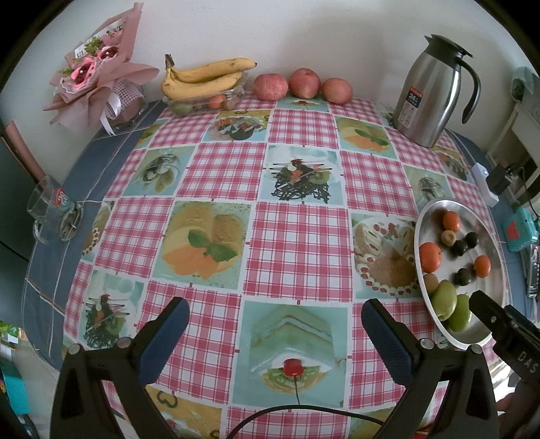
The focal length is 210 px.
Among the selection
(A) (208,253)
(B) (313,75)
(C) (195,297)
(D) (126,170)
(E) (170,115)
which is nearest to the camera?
(C) (195,297)

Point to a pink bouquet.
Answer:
(95, 74)

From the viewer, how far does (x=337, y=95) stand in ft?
1.225

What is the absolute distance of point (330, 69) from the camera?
1.212 feet

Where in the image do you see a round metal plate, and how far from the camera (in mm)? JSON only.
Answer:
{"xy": [426, 216], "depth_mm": 237}

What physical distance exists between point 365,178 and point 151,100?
24.84 inches

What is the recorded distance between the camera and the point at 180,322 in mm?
90

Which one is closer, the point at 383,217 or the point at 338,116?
the point at 383,217

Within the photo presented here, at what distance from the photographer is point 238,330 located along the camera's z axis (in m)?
0.199

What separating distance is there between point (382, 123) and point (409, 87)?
0.389 ft

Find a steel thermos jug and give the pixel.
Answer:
[429,91]

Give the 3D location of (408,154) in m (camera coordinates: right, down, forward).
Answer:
(0.268, -0.165, 0.323)

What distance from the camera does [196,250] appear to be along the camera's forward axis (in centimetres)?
24.2

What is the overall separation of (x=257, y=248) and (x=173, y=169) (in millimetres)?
205

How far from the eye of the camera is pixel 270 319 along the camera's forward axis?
0.205 m

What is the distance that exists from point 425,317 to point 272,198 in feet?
0.855

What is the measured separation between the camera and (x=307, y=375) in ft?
0.573

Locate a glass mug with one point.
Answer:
[51, 216]

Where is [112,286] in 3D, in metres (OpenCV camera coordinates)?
(-0.221, 0.067, 0.216)

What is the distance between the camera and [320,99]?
41.4 cm

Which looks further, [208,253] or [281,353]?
[208,253]
